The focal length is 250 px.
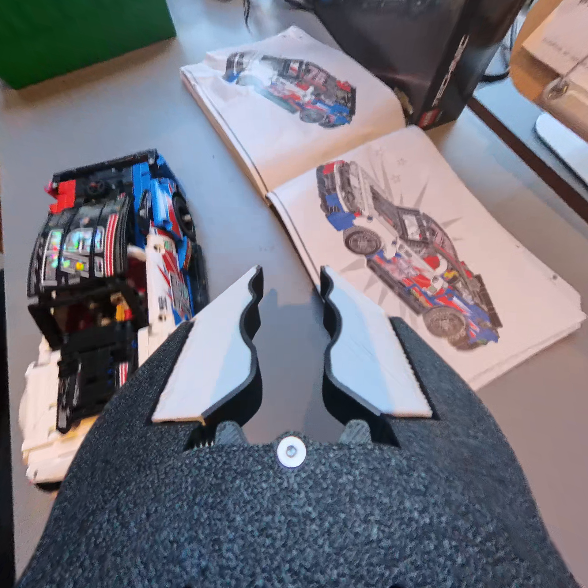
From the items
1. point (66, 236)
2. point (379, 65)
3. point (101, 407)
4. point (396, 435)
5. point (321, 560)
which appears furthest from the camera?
point (379, 65)

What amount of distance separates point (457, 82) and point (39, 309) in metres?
0.426

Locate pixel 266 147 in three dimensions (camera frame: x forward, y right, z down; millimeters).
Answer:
(276, -31, -164)

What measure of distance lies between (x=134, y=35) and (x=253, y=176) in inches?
13.81

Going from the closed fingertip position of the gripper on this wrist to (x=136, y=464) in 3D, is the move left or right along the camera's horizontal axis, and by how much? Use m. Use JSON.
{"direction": "left", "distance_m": 0.033}

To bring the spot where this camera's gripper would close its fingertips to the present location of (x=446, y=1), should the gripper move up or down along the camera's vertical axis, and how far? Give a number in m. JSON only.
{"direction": "up", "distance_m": 0.229}

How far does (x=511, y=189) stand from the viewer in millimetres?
267

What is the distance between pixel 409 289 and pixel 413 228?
0.066 meters

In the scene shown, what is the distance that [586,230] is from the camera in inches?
9.69

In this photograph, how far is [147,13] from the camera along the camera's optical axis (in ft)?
1.194

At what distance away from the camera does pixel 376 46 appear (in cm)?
29.7

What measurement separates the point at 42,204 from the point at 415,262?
43.9cm

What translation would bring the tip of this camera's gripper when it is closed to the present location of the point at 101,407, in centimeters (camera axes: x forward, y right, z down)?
(1.3, -12.9, 9.0)

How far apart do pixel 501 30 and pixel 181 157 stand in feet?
1.137

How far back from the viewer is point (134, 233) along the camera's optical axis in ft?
0.706

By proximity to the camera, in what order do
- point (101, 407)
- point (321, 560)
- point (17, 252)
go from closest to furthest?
point (321, 560) → point (101, 407) → point (17, 252)

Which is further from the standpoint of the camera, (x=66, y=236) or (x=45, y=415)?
(x=66, y=236)

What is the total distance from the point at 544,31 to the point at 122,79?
50.9cm

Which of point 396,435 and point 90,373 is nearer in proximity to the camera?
point 396,435

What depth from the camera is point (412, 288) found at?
232mm

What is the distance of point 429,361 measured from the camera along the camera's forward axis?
7.8cm

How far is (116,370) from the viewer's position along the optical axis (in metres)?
0.174

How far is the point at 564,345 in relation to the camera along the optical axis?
0.213 meters

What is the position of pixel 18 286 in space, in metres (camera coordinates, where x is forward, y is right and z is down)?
(0.269, -0.300, -0.009)

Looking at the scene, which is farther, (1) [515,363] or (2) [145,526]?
(1) [515,363]

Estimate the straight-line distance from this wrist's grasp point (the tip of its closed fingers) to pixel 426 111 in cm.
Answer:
26.7

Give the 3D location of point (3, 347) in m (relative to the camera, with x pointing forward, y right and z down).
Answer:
(0.345, -0.406, 0.074)
